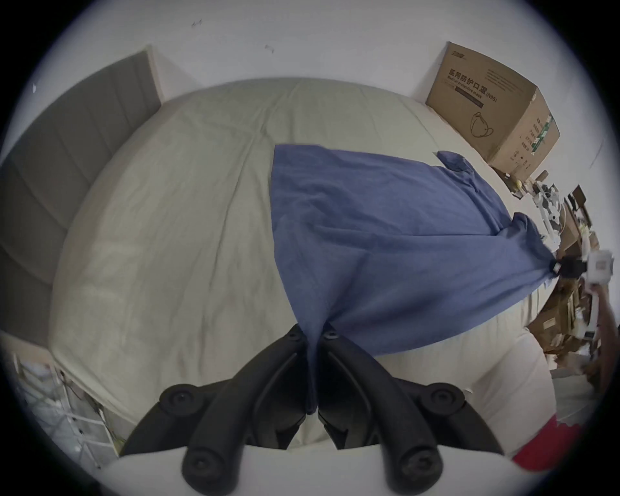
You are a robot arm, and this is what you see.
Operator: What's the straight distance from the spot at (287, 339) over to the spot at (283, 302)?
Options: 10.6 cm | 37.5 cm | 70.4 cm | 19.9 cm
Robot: 10.6 cm
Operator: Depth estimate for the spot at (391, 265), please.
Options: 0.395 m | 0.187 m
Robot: 0.187 m
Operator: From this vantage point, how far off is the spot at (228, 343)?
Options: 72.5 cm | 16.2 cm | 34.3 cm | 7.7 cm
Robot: 16.2 cm
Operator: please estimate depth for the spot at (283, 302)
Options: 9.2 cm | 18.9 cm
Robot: 18.9 cm
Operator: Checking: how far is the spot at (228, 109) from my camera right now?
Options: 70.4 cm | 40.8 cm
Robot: 40.8 cm
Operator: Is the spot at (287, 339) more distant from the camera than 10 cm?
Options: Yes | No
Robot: No
